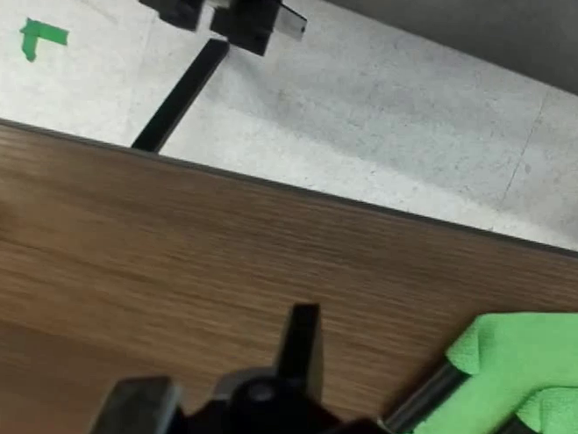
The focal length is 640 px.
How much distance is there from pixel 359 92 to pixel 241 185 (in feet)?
2.541

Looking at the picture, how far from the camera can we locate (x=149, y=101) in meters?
1.219

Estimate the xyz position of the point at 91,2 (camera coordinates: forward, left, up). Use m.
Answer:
(1.213, 0.333, 0.369)

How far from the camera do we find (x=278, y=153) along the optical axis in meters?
1.167

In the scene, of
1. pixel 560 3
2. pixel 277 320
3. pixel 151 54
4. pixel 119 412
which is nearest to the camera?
pixel 119 412

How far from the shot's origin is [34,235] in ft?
1.338

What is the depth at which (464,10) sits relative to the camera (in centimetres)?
32.2

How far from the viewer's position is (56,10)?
1.234 metres

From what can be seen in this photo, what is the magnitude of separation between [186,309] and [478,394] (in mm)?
178

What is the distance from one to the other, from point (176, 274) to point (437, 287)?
15.2 cm

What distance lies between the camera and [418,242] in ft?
1.152

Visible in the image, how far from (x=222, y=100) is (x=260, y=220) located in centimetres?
83.0

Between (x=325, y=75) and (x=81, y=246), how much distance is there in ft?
2.578

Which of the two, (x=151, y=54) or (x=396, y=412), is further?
(x=151, y=54)

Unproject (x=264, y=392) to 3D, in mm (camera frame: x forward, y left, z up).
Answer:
(113, 4, -31)

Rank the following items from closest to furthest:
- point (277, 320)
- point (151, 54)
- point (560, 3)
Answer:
point (560, 3) → point (277, 320) → point (151, 54)

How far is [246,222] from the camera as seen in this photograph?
375mm

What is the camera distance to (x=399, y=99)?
109.3 cm

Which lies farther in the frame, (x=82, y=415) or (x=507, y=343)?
(x=82, y=415)

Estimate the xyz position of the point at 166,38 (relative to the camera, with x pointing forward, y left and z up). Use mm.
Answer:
(1187, 206, 307)

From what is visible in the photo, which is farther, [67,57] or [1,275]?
[67,57]

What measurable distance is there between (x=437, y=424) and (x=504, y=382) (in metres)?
0.047

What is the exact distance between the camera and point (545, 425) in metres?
0.337
